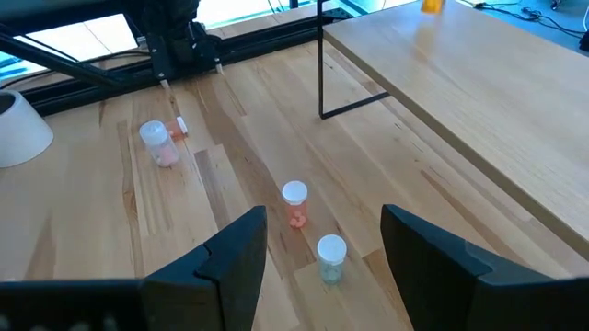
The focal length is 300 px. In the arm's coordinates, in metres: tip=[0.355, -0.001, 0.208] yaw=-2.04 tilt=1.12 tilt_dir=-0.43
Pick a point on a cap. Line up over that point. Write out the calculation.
Cap: pixel (154, 133)
Spot straight below the gripper: below the image
Error right in the image ≈ -0.217 m
Error up in the image ≈ 0.240 m
Image right, in the arm's axes = (cos(yaw), sin(yaw)) = (cos(-2.04), sin(-2.04)) = (-0.452, -0.892)
Image up, in the arm's axes = (-sin(yaw), cos(yaw)) = (0.892, -0.452)
Move = error right × image right + error up × image up = -0.217 × (-0.452, -0.892) + 0.240 × (0.892, -0.452) = (0.312, 0.085) m
New position = tip + move = (0.355, -0.001) + (0.312, 0.085) = (0.667, 0.084) m
Distance to move = √(0.312² + 0.085²) = 0.323 m
Lined up before moving (within 0.02 m)? 0.323 ≥ 0.02, so no
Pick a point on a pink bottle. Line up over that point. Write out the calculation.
Pink bottle: pixel (295, 188)
Spot straight below the gripper: below the image
Error right in the image ≈ -0.028 m
Error up in the image ≈ 0.138 m
Image right, in the arm's axes = (cos(yaw), sin(yaw)) = (cos(-2.04), sin(-2.04)) = (-0.452, -0.892)
Image up, in the arm's axes = (-sin(yaw), cos(yaw)) = (0.892, -0.452)
Move = error right × image right + error up × image up = -0.028 × (-0.452, -0.892) + 0.138 × (0.892, -0.452) = (0.136, -0.037) m
New position = tip + move = (0.355, -0.001) + (0.136, -0.037) = (0.491, -0.038) m
Distance to move = √(0.136² + (-0.037)²) = 0.141 m
Lined up before moving (within 0.02 m)? 0.141 ≥ 0.02, so no
